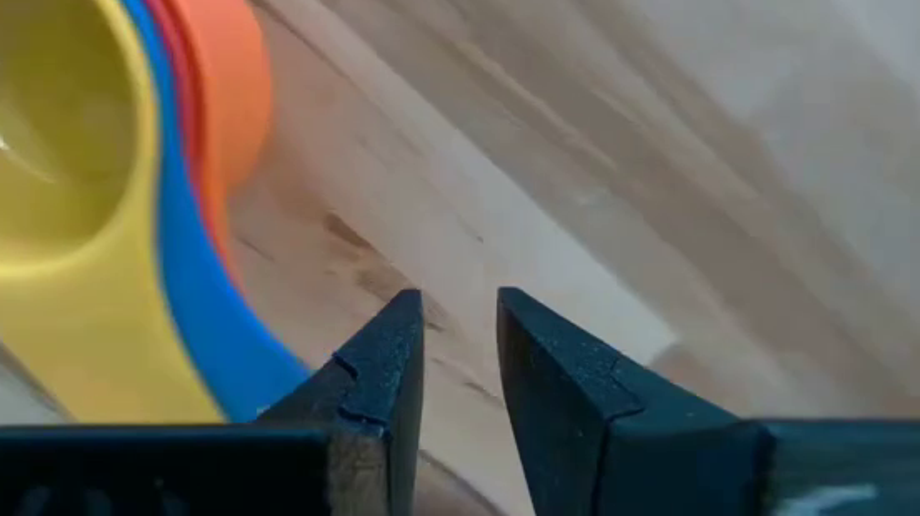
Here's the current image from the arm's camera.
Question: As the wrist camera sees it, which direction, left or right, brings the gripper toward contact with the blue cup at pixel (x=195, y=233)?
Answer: Left.

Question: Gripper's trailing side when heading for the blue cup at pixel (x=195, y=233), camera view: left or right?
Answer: Right.

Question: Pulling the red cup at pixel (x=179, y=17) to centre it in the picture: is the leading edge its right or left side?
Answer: Right.

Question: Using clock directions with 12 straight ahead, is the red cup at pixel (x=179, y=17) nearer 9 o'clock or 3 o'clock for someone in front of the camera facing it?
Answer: 3 o'clock.

